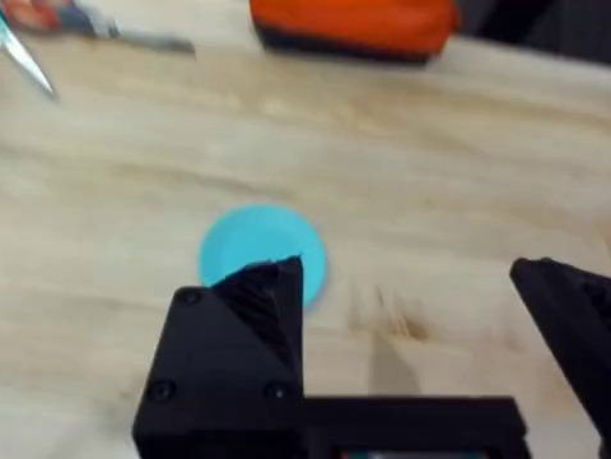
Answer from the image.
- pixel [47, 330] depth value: 37.0 cm
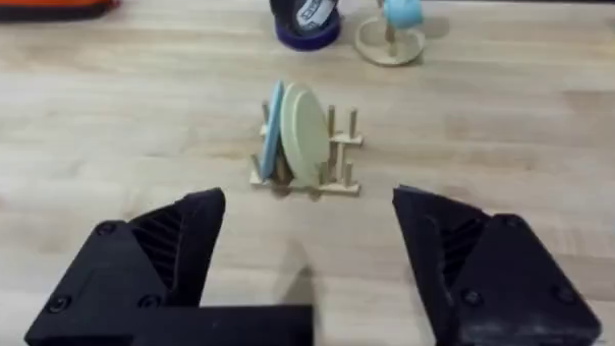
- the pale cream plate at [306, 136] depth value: 38.5 cm
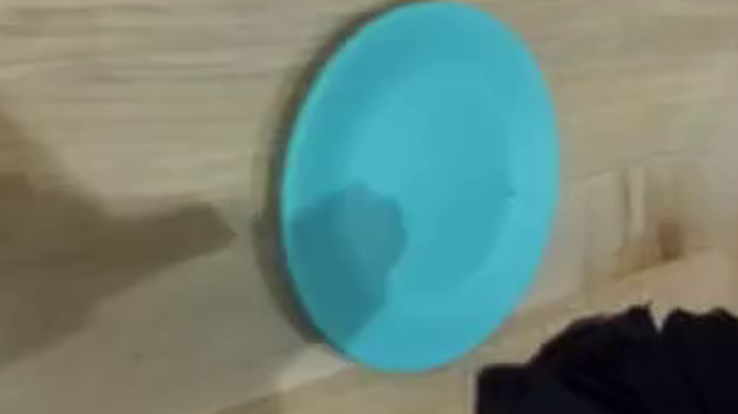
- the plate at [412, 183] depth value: 27.3 cm
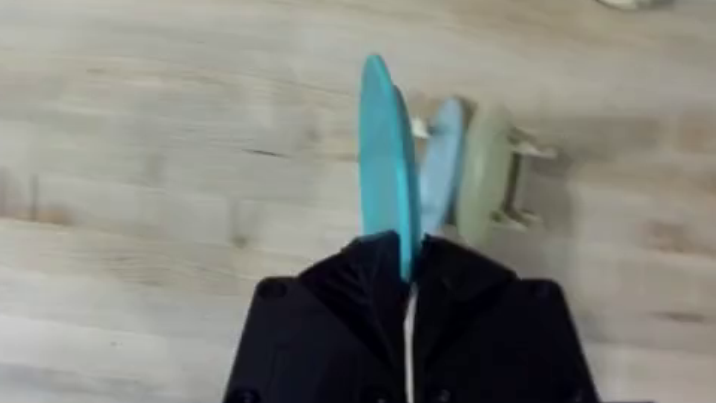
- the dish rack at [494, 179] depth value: 41.6 cm
